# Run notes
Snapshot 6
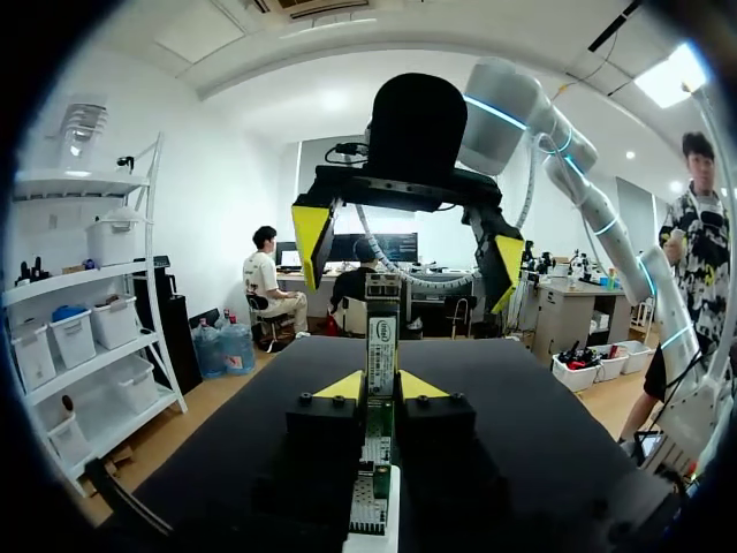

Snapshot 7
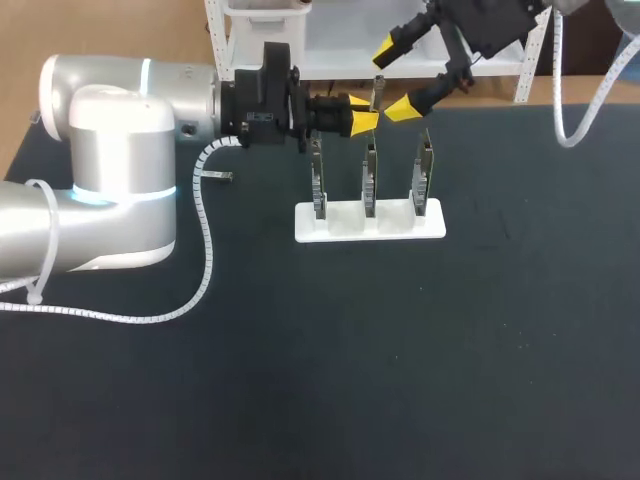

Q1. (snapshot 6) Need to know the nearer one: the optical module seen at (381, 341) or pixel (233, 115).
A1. optical module seen at (381, 341)

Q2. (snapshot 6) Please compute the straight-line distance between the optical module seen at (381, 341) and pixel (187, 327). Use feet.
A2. 6.2

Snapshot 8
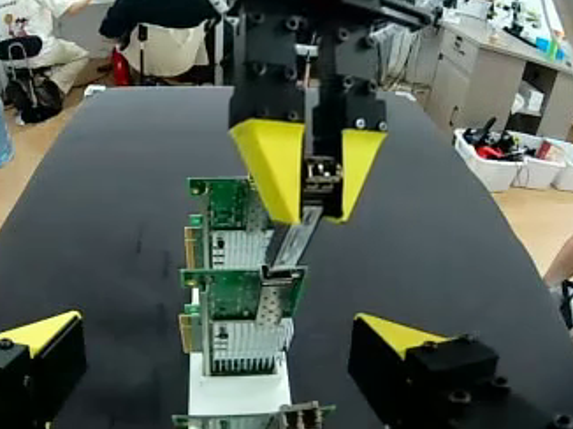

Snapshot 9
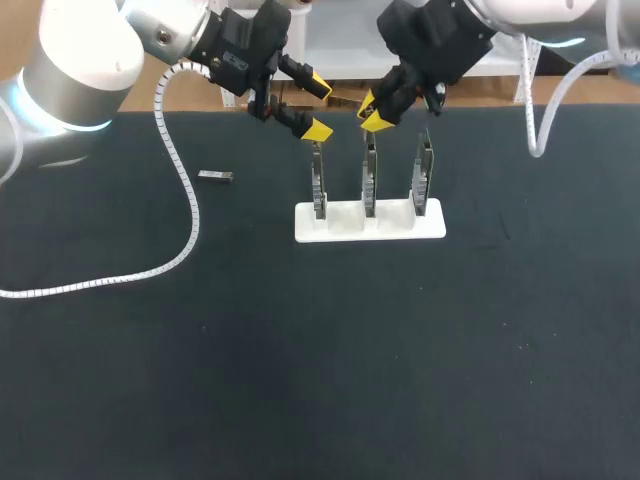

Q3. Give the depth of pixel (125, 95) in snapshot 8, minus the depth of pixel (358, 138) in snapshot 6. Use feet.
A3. -7.3

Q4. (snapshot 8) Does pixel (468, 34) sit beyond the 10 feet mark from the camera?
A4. Nope

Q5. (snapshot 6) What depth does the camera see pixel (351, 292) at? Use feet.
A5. 5.9

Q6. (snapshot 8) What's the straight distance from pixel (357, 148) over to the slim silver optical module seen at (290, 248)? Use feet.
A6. 0.2

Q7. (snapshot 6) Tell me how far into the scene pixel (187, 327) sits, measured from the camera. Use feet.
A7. 4.4

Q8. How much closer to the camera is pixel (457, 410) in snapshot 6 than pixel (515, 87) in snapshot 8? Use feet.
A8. 5.5

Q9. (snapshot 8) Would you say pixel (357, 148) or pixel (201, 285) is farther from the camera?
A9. pixel (201, 285)

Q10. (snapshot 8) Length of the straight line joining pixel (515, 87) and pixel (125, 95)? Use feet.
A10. 6.8

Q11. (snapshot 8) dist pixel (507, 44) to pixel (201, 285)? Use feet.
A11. 7.4

